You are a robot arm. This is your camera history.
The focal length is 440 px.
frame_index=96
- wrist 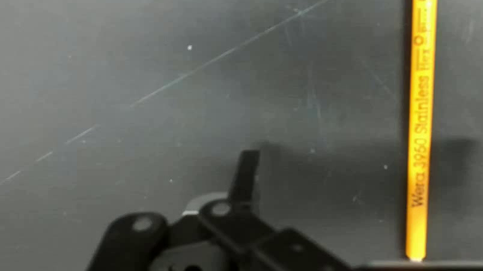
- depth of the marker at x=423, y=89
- 15.2 centimeters.
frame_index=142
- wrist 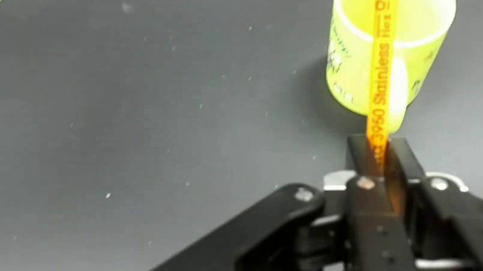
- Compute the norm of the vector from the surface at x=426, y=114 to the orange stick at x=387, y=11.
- 25.1 centimeters.
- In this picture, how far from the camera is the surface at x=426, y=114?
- 36.0 centimeters.
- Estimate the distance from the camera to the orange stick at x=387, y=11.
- 13.5 centimeters.
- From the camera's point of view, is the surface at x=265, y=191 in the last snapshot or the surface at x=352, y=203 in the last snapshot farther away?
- The surface at x=265, y=191 in the last snapshot.
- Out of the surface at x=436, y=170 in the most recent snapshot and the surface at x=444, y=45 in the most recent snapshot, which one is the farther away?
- The surface at x=444, y=45 in the most recent snapshot.
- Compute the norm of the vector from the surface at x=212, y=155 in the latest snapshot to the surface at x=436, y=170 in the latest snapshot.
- 17.9 centimeters.
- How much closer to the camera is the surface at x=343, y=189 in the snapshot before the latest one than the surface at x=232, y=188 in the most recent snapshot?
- 17.0 centimeters.
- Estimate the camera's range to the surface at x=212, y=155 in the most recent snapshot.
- 36.1 centimeters.
